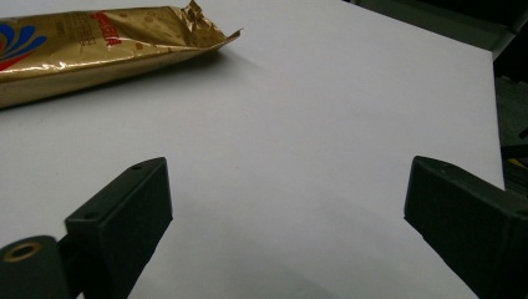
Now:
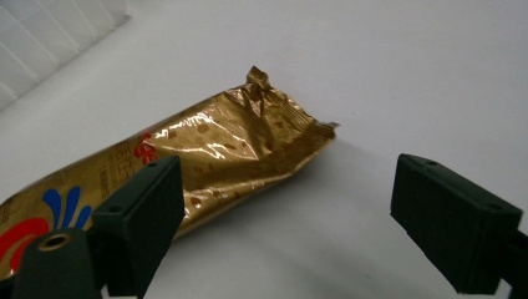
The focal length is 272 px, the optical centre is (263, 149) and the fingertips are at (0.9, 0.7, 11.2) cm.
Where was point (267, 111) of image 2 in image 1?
[197, 31]
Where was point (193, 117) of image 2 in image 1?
[142, 12]
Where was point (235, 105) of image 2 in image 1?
[175, 16]
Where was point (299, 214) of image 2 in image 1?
[199, 93]
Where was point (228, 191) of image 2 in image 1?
[163, 48]
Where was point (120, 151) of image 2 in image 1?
[76, 14]
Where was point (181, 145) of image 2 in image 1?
[130, 22]
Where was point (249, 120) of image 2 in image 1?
[184, 27]
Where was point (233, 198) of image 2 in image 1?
[166, 53]
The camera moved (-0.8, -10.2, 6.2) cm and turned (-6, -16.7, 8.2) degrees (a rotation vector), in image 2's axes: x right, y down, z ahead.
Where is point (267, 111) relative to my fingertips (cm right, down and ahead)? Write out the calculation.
In image 1: (197, 31)
Lens distortion: small
Without the rotation = (197, 31) rotated by (6, 16.7, -8.2) degrees = (258, 6)
Shift in y = 6 − 111 = -105 px
Pixels from centre = 6 − 149 = -143 px
Depth = (focal length × move down − pixels from centre × move ahead) ÷ shift = (272 × (-10.2) − (-143) × 6.2) ÷ (-105) = (-2774.4 − (-886.6)) ÷ (-105) = -1887.8 ÷ (-105) = 18.0 cm
Right of the camera = (x − centre x) × depth ÷ focal length = (267 − 263) × 18.0 ÷ 272 = 0.3 cm
Down from the camera = (y − centre y) × depth ÷ focal length = (111 − 149) × 18.0 ÷ 272 = -2.5 cm
Offset = (right, down, depth) − fingertips = (0.3, -2.5, 18.0) − (0.9, 0.7, 11.2) = (-0.6, -3.2, 6.8) cm
Between the fingers? no
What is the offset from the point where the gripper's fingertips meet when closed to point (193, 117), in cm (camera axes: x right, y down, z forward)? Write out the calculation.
In image 1: (142, 12)
Lens distortion: small
Without the rotation = (142, 12) rotated by (6, 16.7, -8.2) degrees = (205, 2)
Shift in y = 2 − 117 = -115 px
Pixels from centre = 2 − 149 = -147 px
Depth = (focal length × move down − pixels from centre × move ahead) ÷ shift = (272 × (-10.2) − (-147) × 6.2) ÷ (-115) = (-2774.4 − (-911.4)) ÷ (-115) = -1863 ÷ (-115) = 16.2 cm
Right of the camera = (x − centre x) × depth ÷ focal length = (193 − 263) × 16.2 ÷ 272 = -4.2 cm
Down from the camera = (y − centre y) × depth ÷ focal length = (117 − 149) × 16.2 ÷ 272 = -1.9 cm
Offset = (right, down, depth) − fingertips = (-4.2, -1.9, 16.2) − (0.9, 0.7, 11.2) = (-5.1, -2.6, 5.0) cm
Between the fingers? no
